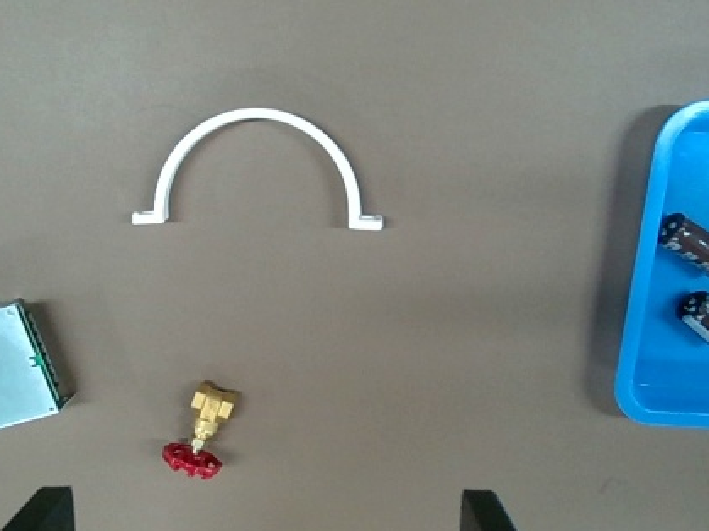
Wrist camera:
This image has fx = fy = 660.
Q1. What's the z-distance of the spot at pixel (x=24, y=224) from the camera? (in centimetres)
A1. 52.9 centimetres.

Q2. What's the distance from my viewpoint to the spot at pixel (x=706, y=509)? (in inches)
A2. 24.2 inches.

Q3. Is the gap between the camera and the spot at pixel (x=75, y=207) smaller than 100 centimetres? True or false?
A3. True.

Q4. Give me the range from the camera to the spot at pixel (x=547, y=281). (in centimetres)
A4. 56.1 centimetres.

